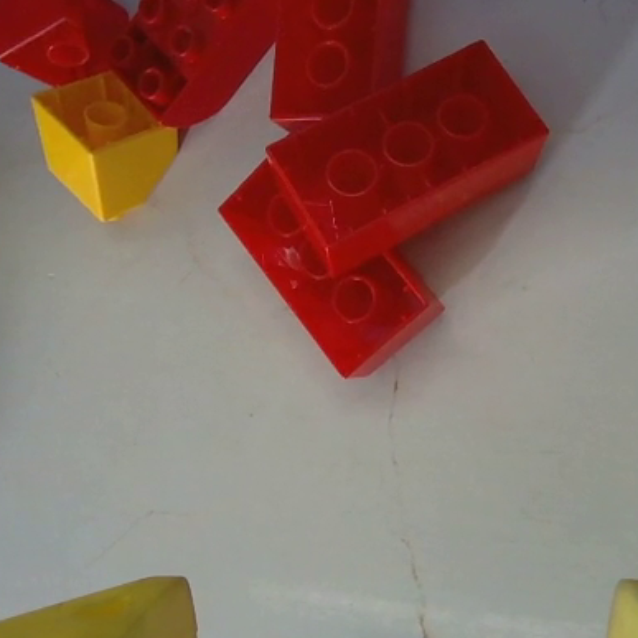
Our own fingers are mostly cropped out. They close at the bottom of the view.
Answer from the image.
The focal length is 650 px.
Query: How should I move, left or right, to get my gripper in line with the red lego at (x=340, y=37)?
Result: left
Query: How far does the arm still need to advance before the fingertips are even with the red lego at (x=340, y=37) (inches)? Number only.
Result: 5.1
